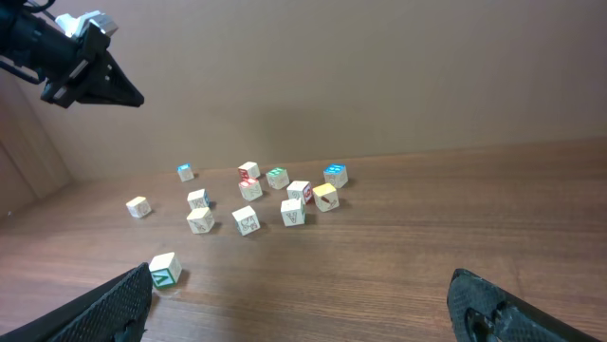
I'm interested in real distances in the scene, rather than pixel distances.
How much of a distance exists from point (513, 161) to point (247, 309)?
45.1cm

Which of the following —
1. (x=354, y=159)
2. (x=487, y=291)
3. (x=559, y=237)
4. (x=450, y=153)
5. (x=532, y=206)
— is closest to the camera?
(x=487, y=291)

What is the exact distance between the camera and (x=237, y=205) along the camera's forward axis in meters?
0.553

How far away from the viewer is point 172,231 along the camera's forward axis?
525 mm

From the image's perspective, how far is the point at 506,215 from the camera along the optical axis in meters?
0.372

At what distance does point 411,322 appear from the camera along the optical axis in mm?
276

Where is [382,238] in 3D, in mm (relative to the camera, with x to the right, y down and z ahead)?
(103, 86, 386)

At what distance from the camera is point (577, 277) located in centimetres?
27.8

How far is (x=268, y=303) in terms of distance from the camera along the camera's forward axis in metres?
0.332

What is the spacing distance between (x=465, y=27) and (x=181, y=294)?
560 millimetres

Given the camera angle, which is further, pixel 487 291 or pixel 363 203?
pixel 363 203

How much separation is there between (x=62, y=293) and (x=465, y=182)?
23.95 inches

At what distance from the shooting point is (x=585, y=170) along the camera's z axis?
41.6 cm

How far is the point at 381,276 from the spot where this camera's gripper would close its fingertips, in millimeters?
264

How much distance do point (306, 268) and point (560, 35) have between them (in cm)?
49.4

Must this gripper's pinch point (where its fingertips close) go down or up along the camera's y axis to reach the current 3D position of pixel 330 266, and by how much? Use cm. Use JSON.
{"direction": "down", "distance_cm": 7.9}

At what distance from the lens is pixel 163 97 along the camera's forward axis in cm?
70.5

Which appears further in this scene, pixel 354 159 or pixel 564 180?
pixel 354 159

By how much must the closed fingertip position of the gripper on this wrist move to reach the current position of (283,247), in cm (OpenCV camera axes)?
(-2.3, 6.9, 31.9)

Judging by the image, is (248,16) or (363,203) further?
(248,16)

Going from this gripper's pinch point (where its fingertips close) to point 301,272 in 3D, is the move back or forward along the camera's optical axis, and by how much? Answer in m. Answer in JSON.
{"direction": "forward", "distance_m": 0.271}

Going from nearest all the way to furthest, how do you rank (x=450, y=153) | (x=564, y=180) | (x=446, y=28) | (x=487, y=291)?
(x=487, y=291), (x=564, y=180), (x=446, y=28), (x=450, y=153)

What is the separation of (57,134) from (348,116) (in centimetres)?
84.0

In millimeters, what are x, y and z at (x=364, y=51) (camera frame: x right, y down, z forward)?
(112, -206, 535)

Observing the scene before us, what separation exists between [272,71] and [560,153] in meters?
0.502

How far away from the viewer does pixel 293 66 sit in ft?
1.919

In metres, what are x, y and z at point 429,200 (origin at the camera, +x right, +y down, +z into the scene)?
(0.182, 0.044, 0.434)
